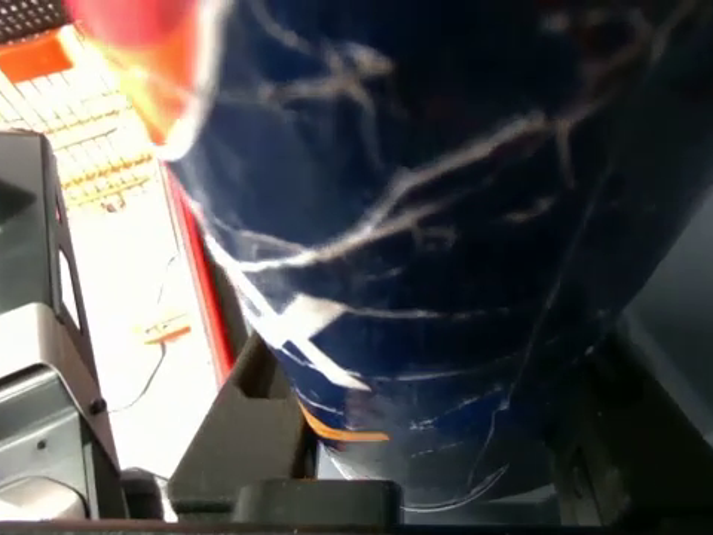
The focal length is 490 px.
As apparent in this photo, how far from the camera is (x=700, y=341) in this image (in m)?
0.158

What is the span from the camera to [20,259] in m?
0.408

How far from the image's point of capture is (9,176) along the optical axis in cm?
47.5

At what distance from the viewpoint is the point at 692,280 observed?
0.556 ft

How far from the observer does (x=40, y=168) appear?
491mm

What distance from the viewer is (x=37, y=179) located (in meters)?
0.481

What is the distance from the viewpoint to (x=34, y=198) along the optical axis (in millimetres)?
465

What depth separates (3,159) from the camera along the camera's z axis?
48.6cm

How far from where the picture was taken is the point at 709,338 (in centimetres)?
15.8
